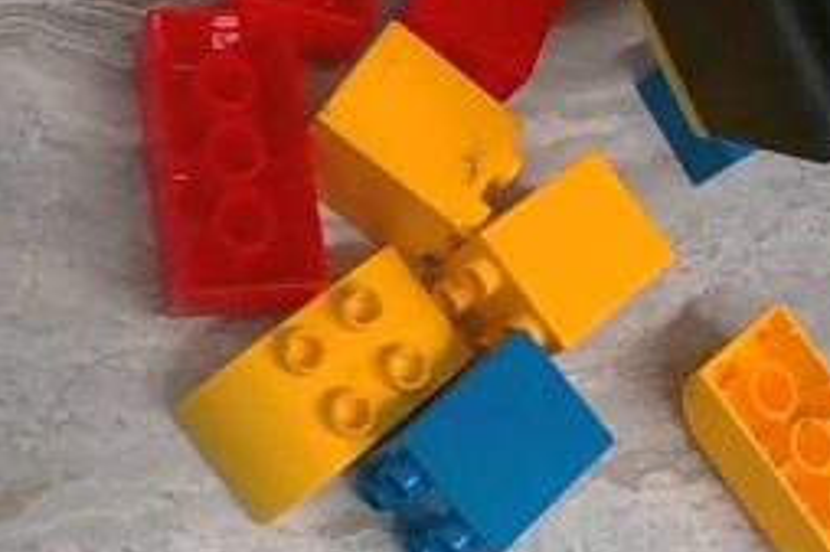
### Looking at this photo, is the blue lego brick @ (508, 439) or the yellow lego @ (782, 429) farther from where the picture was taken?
yellow lego

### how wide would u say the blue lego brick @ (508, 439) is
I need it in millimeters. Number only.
31

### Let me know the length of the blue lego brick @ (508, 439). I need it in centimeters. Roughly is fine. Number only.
5

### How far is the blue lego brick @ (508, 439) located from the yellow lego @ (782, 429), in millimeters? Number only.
80

